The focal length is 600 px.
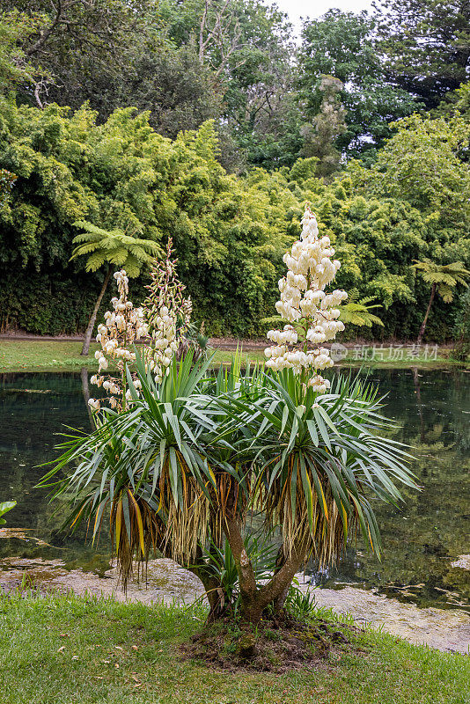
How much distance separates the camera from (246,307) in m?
21.2

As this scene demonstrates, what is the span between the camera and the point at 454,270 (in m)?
25.1

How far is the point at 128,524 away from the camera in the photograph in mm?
2807

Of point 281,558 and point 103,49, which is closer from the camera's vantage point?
point 281,558

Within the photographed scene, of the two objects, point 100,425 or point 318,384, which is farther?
point 100,425

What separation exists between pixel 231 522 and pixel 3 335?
15416 mm

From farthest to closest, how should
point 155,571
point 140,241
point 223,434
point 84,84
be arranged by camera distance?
point 84,84 → point 140,241 → point 155,571 → point 223,434

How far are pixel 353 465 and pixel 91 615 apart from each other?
5.60 feet

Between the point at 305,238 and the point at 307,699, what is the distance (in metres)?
2.10

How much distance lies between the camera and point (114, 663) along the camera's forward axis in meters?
2.84

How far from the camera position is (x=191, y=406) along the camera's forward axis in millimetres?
3010

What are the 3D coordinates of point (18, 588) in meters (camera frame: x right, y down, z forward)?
(-1.39, 1.51, 3.85)

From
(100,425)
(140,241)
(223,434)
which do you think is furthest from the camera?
(140,241)

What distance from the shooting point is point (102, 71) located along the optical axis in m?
20.6

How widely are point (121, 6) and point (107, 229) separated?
5712 millimetres

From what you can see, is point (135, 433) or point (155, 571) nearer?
point (135, 433)

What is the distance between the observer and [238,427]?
2.89m

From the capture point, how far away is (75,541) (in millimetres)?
4941

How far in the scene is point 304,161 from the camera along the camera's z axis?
28.8 metres

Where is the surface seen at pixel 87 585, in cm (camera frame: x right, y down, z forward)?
(-99, 157, 405)

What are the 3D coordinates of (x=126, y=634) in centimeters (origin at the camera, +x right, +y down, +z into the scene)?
(-57, 149, 317)

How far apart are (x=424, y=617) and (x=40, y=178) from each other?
1441 centimetres

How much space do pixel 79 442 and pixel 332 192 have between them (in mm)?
24055
